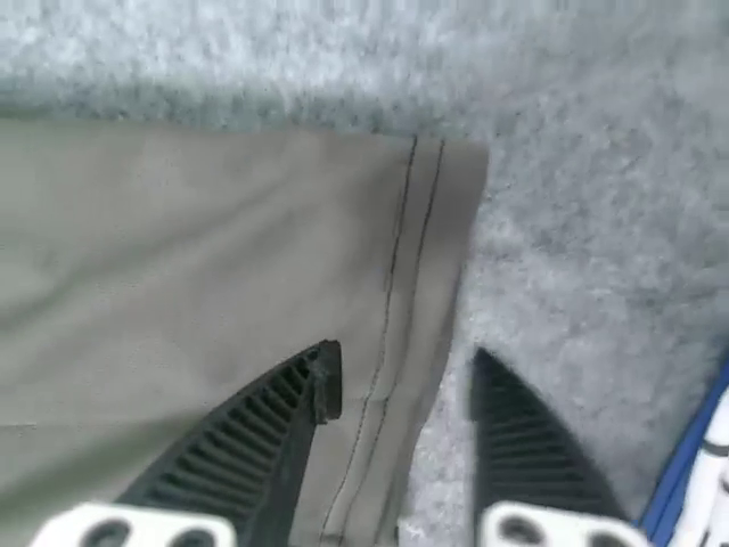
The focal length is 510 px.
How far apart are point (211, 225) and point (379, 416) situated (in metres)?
0.08

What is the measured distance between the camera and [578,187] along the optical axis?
0.15m

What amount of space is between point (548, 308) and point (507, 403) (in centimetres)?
6.9

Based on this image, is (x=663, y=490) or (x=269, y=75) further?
(x=663, y=490)

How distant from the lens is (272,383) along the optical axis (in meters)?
0.11

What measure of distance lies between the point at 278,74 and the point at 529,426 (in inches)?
4.29

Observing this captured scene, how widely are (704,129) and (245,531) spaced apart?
15.1cm

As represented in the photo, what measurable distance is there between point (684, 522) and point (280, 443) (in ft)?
0.51

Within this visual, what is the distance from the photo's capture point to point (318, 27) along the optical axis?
0.445ft

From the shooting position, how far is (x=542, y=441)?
9.4 centimetres

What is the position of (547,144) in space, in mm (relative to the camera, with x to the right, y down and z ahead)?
(49, -37, 146)

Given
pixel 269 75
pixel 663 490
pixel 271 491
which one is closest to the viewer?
pixel 271 491

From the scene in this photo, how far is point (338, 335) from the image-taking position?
15.7 centimetres

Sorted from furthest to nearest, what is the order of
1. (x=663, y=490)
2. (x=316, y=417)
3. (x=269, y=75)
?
(x=663, y=490) > (x=269, y=75) > (x=316, y=417)

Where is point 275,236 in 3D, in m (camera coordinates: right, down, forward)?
(-0.029, -0.011, 0.146)

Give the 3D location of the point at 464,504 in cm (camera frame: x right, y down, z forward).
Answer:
(3.5, 9.0, 20.1)

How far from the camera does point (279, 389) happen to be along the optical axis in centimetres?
11.4

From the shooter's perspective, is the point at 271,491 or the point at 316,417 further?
the point at 316,417

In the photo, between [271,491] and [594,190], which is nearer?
[271,491]

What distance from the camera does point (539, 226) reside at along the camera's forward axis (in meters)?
0.16

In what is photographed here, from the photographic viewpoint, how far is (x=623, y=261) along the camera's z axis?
0.16m

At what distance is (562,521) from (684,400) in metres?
0.13

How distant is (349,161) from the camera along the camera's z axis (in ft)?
0.46
